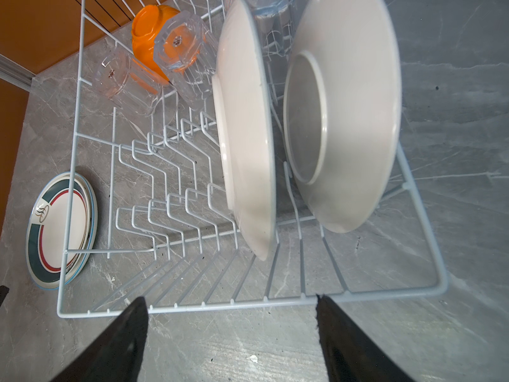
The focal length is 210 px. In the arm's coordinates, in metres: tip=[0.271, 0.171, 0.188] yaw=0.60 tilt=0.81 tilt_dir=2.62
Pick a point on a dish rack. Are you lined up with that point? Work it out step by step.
Dish rack: pixel (193, 253)
Where the gripper would land if lowered straight down: (292, 265)
Gap right in the picture ≈ -0.137 m
Gap up in the picture ≈ 0.011 m
Picture right, in the arm's axes = (cos(yaw), sin(yaw)) = (cos(0.60), sin(0.60)) = (0.825, 0.565)
Picture up, in the arm's axes = (-sin(yaw), cos(yaw)) = (-0.565, 0.825)
Move = gap right * picture right + gap up * picture up = -0.137 * (0.825, 0.565) + 0.011 * (-0.565, 0.825) = (-0.119, -0.068) m
Goal = tip + move = (0.271, 0.171) + (-0.119, -0.068) = (0.152, 0.103) m
Distance to move = sqrt((-0.119)^2 + (-0.068)^2) = 0.137 m
Lined up (within 0.02 m)? 0.137 >= 0.02, so no
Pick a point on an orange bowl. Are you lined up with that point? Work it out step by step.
Orange bowl: pixel (150, 17)
Where the gripper would land if lowered straight down: (292, 265)
Gap right in the picture ≈ -0.170 m
Gap up in the picture ≈ 0.332 m
Picture right, in the arm's axes = (cos(yaw), sin(yaw)) = (cos(0.60), sin(0.60)) = (0.825, 0.565)
Picture up, in the arm's axes = (-sin(yaw), cos(yaw)) = (-0.565, 0.825)
Move = gap right * picture right + gap up * picture up = -0.170 * (0.825, 0.565) + 0.332 * (-0.565, 0.825) = (-0.328, 0.178) m
Goal = tip + move = (0.271, 0.171) + (-0.328, 0.178) = (-0.057, 0.349) m
Distance to move = sqrt((-0.328)^2 + 0.178^2) = 0.373 m
Lined up (within 0.02 m)? 0.373 >= 0.02, so no
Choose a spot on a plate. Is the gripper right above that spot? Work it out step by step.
Plate: pixel (344, 85)
Where the gripper would land if lowered straight down: (292, 265)
Gap right in the picture ≈ 0.058 m
Gap up in the picture ≈ 0.104 m
Picture right, in the arm's axes = (cos(yaw), sin(yaw)) = (cos(0.60), sin(0.60)) = (0.825, 0.565)
Picture up, in the arm's axes = (-sin(yaw), cos(yaw)) = (-0.565, 0.825)
Move = gap right * picture right + gap up * picture up = 0.058 * (0.825, 0.565) + 0.104 * (-0.565, 0.825) = (-0.011, 0.119) m
Goal = tip + move = (0.271, 0.171) + (-0.011, 0.119) = (0.260, 0.290) m
Distance to move = sqrt((-0.011)^2 + 0.119^2) = 0.120 m
Lined up (within 0.02 m)? 0.120 >= 0.02, so no
